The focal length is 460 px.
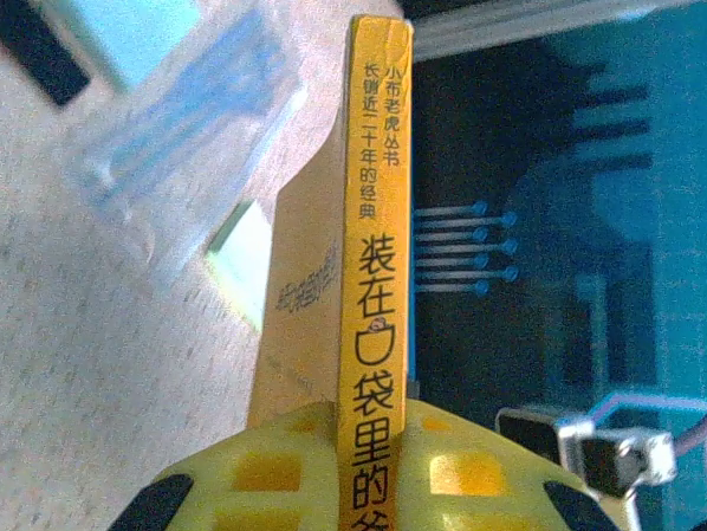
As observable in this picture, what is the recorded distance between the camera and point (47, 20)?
0.637ft

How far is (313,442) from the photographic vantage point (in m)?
0.073

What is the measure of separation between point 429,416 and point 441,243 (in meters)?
0.593

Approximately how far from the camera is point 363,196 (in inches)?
3.00

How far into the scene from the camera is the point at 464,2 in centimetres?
60.9

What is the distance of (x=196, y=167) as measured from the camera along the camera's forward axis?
0.903 feet

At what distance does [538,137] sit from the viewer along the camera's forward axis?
0.610 metres

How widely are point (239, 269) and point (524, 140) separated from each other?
476 millimetres

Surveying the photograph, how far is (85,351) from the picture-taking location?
0.211 meters

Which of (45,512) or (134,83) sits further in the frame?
(134,83)

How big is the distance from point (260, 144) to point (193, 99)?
0.221 feet

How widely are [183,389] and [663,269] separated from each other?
555mm

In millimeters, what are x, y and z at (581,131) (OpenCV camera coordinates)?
(296, -174, 588)

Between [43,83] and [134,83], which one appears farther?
[134,83]

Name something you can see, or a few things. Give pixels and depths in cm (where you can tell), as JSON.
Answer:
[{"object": "yellow book", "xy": [377, 201], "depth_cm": 7.7}, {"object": "clear pencil case", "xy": [182, 130]}]

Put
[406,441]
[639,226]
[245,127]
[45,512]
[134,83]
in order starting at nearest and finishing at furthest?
[406,441]
[45,512]
[134,83]
[245,127]
[639,226]

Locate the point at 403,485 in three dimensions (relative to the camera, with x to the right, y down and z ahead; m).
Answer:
(0.007, 0.030, 0.063)

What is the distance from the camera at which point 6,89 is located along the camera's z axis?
7.19 inches
